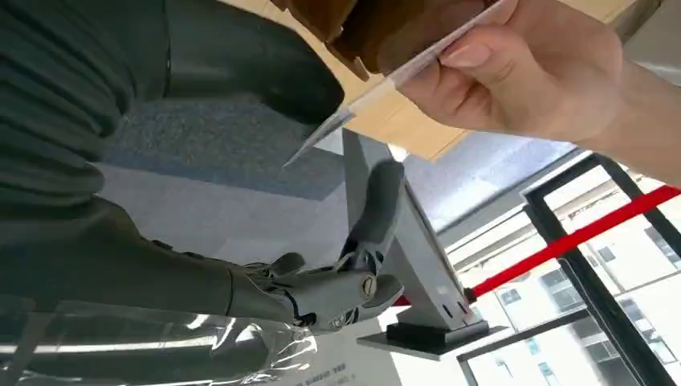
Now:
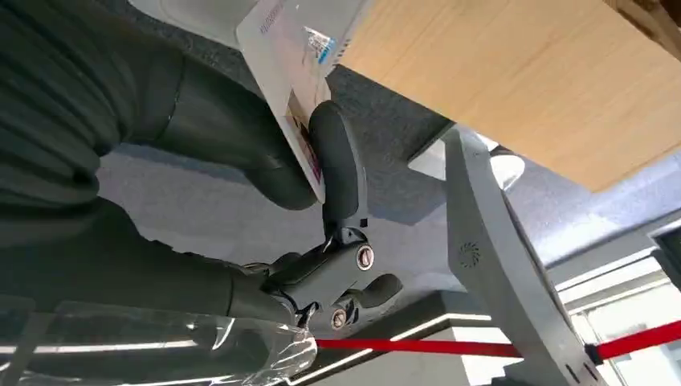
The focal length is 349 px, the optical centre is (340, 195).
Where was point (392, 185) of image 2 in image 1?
[297, 163]
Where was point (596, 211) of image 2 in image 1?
[479, 176]
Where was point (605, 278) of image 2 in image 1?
[490, 233]
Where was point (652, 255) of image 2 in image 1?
[523, 210]
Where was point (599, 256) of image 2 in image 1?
[485, 214]
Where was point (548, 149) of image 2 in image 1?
[379, 128]
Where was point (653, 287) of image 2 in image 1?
[526, 238]
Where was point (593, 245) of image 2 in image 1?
[480, 205]
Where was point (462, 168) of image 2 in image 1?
[357, 144]
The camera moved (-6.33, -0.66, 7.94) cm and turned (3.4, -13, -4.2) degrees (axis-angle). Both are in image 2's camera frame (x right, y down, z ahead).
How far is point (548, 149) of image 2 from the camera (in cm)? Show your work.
In image 1: (379, 128)
Lens distortion: small
Without the rotation = (379, 128) rotated by (-3.4, 13, 4.2) degrees = (466, 152)
Parallax in x = 466 - 548 = -82 px
Pixels from centre = 466 - 340 = 126 px
Depth = (focal length · move right - pixels from centre · move ahead) / parallax = (349 · (-6.33) - 126 · 7.94) / (-82) = (-2209.17 - 1000.44) / (-82) = -3209.61 / (-82) = 39.1 cm
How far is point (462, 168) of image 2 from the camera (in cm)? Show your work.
In image 1: (357, 144)
Lens distortion: small
Without the rotation = (357, 144) rotated by (-3.4, 13, 4.2) degrees = (441, 168)
Parallax in x = 441 - 462 = -21 px
Pixels from centre = 441 - 340 = 101 px
Depth = (focal length · move right - pixels from centre · move ahead) / parallax = (349 · (-6.33) - 101 · 7.94) / (-21) = (-2209.17 - 801.94) / (-21) = -3011.11 / (-21) = 143.4 cm
